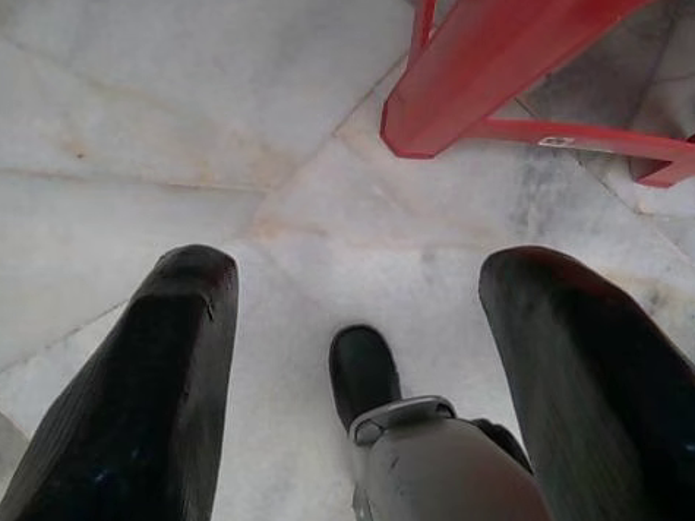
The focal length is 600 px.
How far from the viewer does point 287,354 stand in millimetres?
649

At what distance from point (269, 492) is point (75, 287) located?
0.304m

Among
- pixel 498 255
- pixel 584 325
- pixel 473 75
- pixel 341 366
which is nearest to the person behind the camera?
pixel 584 325

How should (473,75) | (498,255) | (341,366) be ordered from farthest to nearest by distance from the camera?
(341,366) > (473,75) > (498,255)

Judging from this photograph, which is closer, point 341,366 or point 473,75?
point 473,75

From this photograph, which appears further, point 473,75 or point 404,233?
point 404,233

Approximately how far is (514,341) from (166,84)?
631mm

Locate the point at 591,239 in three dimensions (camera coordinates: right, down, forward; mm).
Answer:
(269, -24, 667)

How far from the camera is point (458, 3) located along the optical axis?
0.409m

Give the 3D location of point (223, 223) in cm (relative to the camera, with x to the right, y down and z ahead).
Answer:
(-13.5, -4.1, 64.8)

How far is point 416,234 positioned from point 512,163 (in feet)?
0.437

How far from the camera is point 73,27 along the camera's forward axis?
641 millimetres

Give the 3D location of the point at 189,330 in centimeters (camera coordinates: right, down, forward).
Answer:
(-1.9, 0.8, 7.1)

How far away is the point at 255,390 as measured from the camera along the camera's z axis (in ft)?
2.121

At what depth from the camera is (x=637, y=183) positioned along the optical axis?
669mm

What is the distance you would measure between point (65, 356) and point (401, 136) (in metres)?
0.428

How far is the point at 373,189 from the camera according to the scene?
655mm

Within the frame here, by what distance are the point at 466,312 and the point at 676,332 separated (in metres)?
0.236

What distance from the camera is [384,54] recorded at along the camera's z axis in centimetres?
65.5

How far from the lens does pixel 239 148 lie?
649mm

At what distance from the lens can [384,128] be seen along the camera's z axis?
0.641 m

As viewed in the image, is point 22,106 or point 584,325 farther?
point 22,106

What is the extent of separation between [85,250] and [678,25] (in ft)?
2.306
